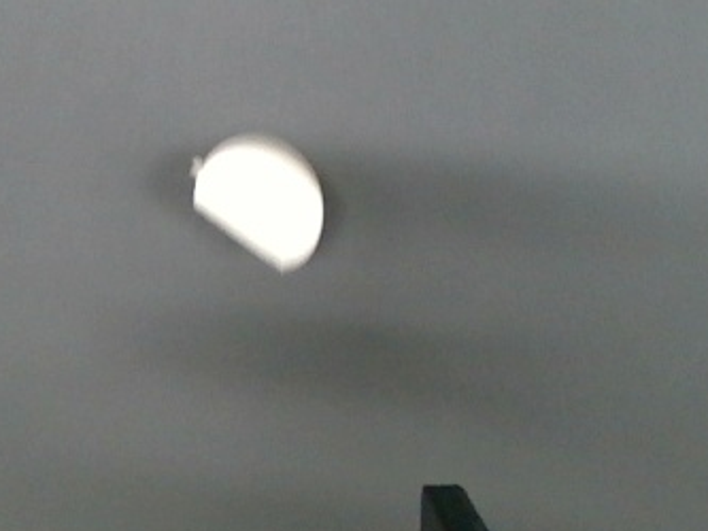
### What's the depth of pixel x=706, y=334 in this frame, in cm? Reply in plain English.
Relative to the camera, pixel x=706, y=334 sits at a depth of 46.1 cm.

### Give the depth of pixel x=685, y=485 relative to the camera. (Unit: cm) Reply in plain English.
Relative to the camera, pixel x=685, y=485 sits at a depth of 49.2 cm.

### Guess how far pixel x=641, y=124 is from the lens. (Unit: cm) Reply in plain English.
Seen from the camera, pixel x=641, y=124 lies at a depth of 41.8 cm.

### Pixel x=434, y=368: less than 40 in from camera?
Yes

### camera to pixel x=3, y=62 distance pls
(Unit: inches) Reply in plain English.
Relative to the camera, pixel x=3, y=62 sits at a depth of 14.7 in.

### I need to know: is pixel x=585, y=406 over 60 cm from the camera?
No

